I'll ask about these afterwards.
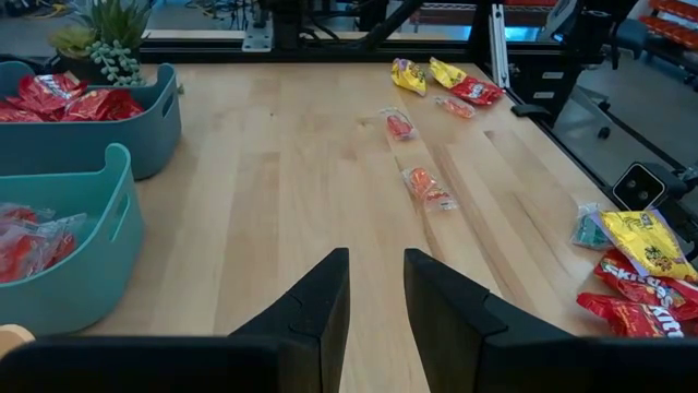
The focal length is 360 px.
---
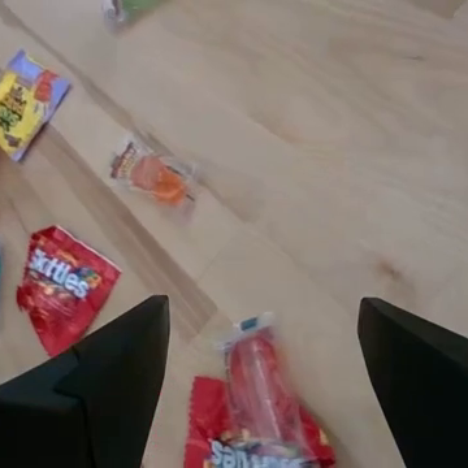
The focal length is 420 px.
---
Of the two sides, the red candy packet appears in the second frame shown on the left.
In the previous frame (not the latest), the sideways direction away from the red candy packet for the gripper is left.
